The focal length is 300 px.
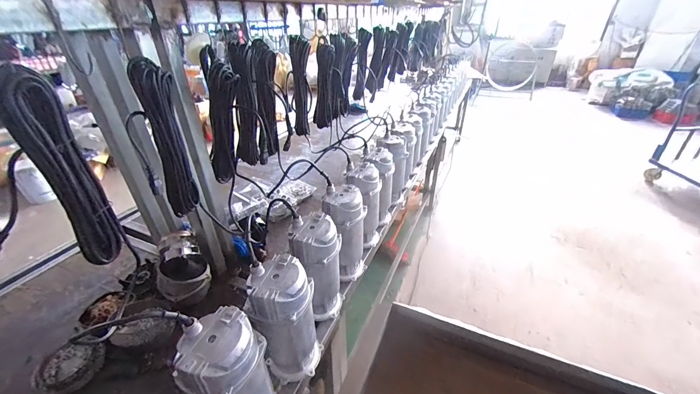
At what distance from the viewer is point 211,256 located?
0.969 metres

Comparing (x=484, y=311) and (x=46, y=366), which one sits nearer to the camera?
(x=46, y=366)

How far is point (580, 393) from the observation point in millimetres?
765

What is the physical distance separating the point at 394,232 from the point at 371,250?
1294 millimetres

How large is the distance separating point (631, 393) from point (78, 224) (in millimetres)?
1260

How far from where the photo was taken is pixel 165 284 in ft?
2.672

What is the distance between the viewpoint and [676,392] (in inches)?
60.27

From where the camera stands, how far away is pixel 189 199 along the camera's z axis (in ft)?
2.520

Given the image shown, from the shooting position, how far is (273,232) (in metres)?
1.209

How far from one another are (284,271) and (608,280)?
7.838 ft

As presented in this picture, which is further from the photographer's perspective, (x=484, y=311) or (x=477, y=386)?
(x=484, y=311)

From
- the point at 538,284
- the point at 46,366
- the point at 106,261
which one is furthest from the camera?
the point at 538,284

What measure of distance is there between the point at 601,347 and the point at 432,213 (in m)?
1.444

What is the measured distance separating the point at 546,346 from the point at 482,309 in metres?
0.351

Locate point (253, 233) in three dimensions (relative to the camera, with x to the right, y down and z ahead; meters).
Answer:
(-0.369, 0.141, 1.140)

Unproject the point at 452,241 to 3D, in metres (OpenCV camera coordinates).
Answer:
(0.858, 0.371, 2.494)

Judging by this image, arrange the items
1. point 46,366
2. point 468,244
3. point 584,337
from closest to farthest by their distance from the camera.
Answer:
point 46,366 → point 584,337 → point 468,244

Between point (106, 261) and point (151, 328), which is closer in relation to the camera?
point (106, 261)

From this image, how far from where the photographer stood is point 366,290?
212.1 centimetres

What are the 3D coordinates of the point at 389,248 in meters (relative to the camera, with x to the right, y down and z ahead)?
(0.295, 0.391, 2.251)

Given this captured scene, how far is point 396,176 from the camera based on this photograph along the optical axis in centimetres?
128.7

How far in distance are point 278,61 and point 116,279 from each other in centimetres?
93.5

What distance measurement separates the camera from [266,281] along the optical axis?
604 mm
